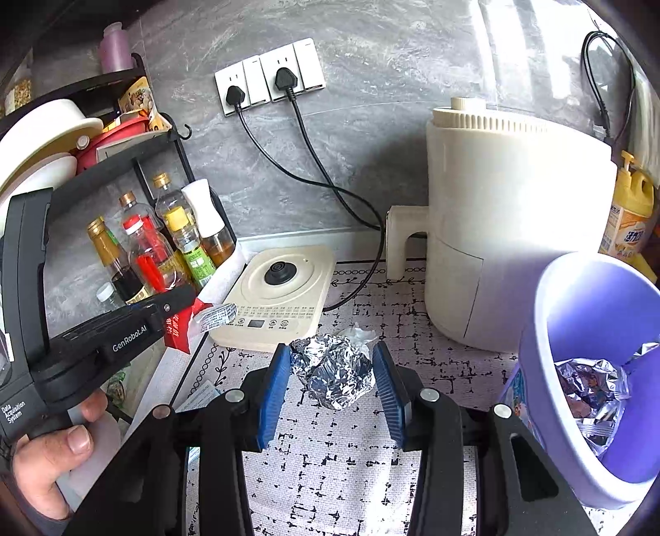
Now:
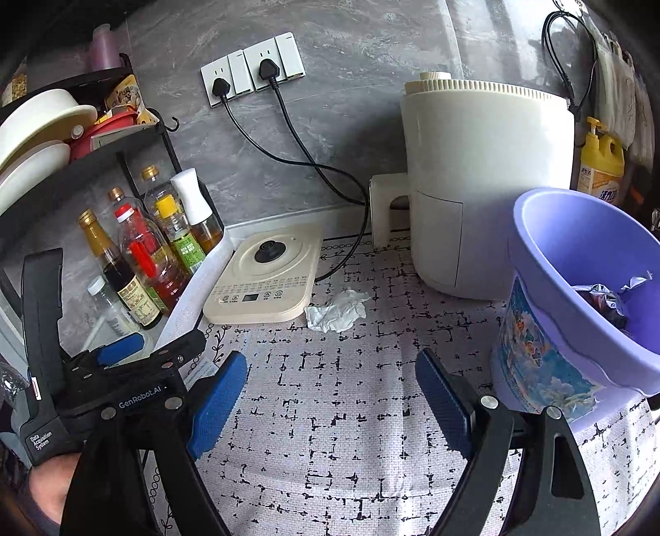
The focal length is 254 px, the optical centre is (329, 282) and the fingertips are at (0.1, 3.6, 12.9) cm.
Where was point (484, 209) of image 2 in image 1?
[506, 266]
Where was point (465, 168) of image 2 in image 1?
[491, 220]
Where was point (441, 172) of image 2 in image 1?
[464, 220]
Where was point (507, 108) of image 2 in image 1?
[541, 157]
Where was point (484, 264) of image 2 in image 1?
[497, 320]
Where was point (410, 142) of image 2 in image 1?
[433, 181]
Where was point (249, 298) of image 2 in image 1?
[254, 324]
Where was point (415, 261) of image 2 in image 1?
[427, 303]
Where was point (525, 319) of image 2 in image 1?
[522, 410]
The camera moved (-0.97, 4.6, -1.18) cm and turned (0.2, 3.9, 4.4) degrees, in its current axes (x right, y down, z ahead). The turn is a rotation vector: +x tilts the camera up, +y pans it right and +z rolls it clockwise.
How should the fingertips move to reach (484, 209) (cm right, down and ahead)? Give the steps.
In image 1: (506, 266)
Lens distortion: too large to triangulate
Estimated depth: about 20.1 cm
Right of the camera: about 14.7 cm
Down from the camera: about -7.0 cm
From the fingertips = (right, down, depth) - fingertips = (14.7, -7.0, 20.1) - (0.1, 3.6, 12.9) = (14.6, -10.6, 7.2) cm
Between the fingers? no
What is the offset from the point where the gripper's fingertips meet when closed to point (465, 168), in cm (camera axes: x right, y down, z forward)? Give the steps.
In image 1: (491, 220)
Lens distortion: too large to triangulate
Estimated depth: about 18.7 cm
Right of the camera: about 12.2 cm
Down from the camera: about -10.3 cm
From the fingertips = (right, down, depth) - fingertips = (12.2, -10.3, 18.7) - (0.1, 3.6, 12.9) = (12.1, -13.9, 5.8) cm
Between the fingers? no
